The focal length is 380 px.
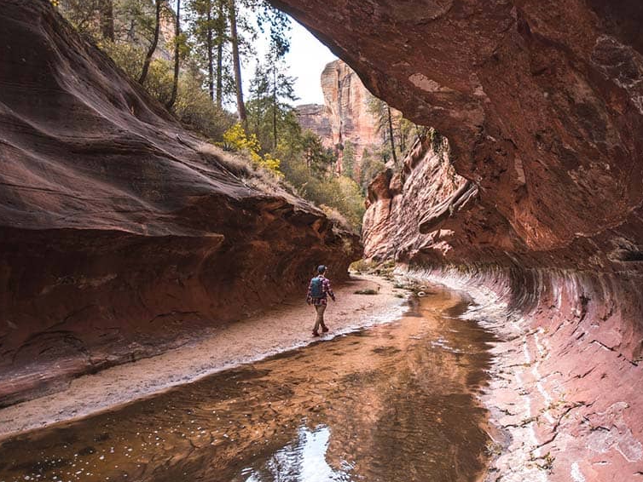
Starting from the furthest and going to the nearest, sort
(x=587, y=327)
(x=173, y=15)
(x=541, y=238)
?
(x=173, y=15) → (x=541, y=238) → (x=587, y=327)

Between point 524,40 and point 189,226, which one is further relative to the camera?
point 189,226

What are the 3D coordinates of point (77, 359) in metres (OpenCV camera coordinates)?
(-4.72, 2.30, 7.45)

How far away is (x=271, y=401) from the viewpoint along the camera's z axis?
635 cm

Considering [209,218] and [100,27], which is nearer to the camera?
[209,218]

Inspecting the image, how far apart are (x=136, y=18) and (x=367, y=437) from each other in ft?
66.1

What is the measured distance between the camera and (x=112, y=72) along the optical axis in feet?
35.2

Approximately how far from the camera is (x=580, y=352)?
6516 mm

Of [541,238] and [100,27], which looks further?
[100,27]

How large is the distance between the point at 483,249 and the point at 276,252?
34.3 ft

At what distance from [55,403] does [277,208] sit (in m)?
8.55

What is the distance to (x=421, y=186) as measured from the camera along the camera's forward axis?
2786 centimetres

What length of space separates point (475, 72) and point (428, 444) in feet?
16.0

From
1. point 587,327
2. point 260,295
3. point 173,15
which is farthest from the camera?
point 173,15

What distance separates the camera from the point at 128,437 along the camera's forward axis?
514 cm

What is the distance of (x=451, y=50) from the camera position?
4.80 meters

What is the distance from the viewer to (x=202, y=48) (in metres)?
23.1

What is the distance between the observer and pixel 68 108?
26.8ft

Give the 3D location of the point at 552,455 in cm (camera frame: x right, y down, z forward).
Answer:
(261, 243, 439)

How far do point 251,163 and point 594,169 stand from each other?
12289 millimetres

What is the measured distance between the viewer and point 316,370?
26.1ft

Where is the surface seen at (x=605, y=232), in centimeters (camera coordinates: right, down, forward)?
(397, -13, 538)

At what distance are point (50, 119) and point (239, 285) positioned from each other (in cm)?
727
